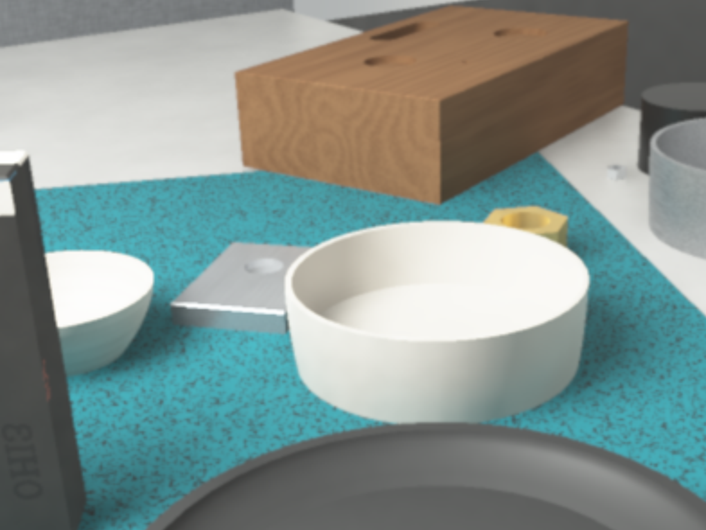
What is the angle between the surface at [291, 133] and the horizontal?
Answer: 90 deg
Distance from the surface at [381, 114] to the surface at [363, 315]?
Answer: 16 centimeters
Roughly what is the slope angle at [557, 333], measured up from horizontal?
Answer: 88 deg
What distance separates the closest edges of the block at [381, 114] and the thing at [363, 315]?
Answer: 11 centimeters
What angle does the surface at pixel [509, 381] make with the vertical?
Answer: 4 deg
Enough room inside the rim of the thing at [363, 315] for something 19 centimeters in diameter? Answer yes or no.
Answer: No
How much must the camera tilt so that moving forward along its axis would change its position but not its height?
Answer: 22 deg
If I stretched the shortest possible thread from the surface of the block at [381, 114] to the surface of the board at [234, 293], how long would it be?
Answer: 9 centimeters
